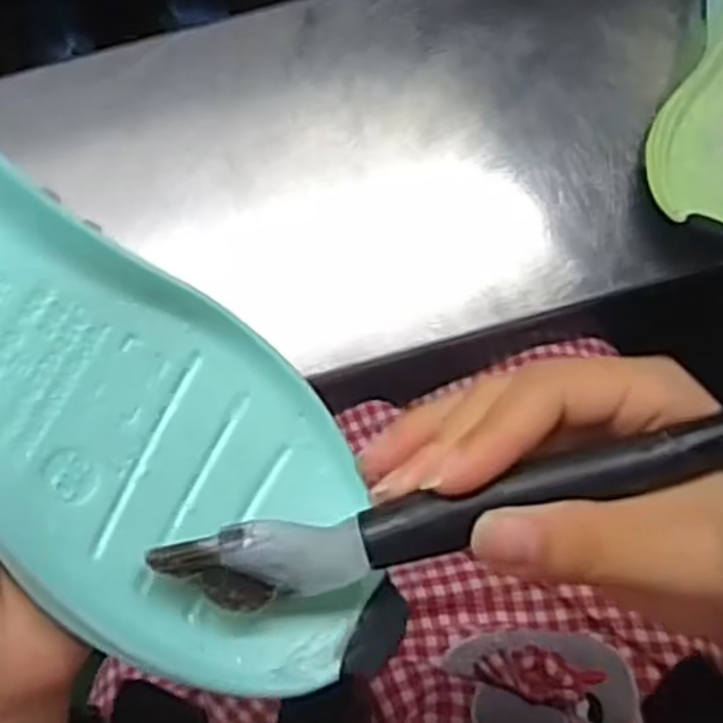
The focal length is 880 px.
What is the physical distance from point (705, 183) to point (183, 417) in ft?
1.263

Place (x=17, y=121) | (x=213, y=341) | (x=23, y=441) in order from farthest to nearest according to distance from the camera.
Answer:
(x=17, y=121) > (x=213, y=341) > (x=23, y=441)

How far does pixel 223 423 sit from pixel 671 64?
1.439 ft

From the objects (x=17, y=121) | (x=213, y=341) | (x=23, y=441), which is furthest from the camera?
(x=17, y=121)

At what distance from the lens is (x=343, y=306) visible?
1.743 feet

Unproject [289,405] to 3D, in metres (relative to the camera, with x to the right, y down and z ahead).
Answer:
(-0.021, 0.012, 0.252)

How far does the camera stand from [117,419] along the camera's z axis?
22.7 centimetres

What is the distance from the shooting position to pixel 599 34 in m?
0.560

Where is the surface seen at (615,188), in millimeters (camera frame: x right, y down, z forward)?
(154, -107, 541)

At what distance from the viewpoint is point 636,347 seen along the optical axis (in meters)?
0.744

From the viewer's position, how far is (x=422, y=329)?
525 mm

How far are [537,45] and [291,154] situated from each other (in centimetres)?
17.5

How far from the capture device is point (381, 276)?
0.532m

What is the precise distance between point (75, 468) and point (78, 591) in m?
0.029

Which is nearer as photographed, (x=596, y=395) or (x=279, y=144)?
(x=596, y=395)

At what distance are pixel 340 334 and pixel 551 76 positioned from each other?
21.2cm

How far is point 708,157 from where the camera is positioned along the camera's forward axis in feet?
1.707

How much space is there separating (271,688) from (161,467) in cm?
6.3

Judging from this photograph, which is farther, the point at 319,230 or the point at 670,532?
the point at 319,230

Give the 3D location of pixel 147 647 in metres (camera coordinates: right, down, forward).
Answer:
(-0.054, 0.070, 0.223)

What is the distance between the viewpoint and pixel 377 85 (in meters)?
0.538

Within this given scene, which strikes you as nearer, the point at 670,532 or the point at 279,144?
the point at 670,532

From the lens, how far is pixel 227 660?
233mm
